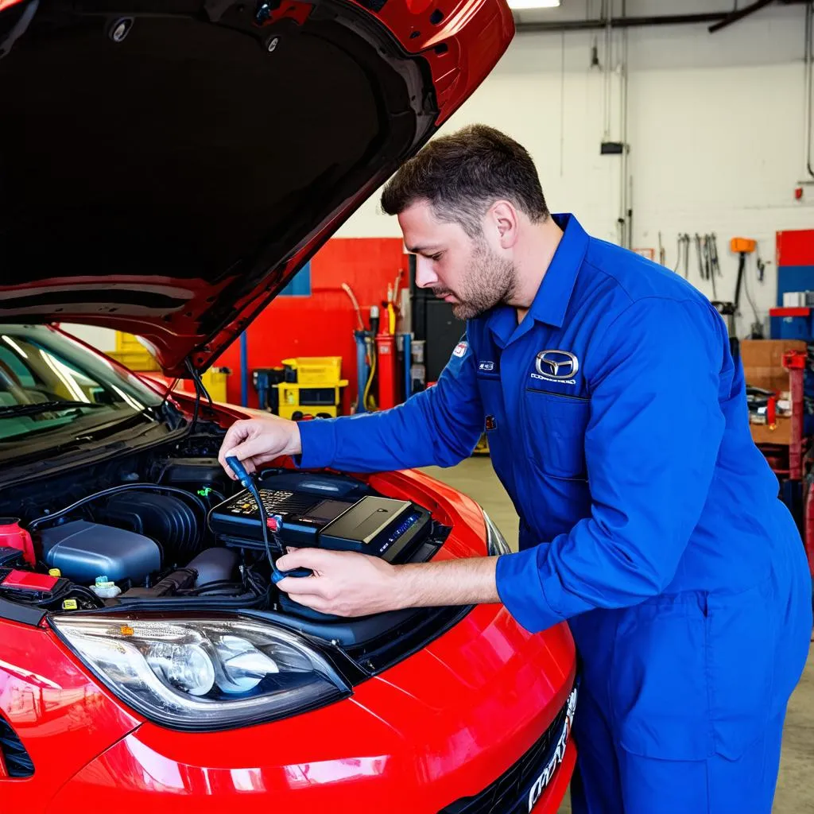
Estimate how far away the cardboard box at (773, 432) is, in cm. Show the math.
Endpoints: (750, 430), (791, 430)
Actual size ≈ 20.6 cm
Apparent size = 791 - 750 = 41 px
Focal length ≈ 740 px
Depth = focal length × actual size / apparent size = 740 × 20.6 / 41 = 371.8 cm
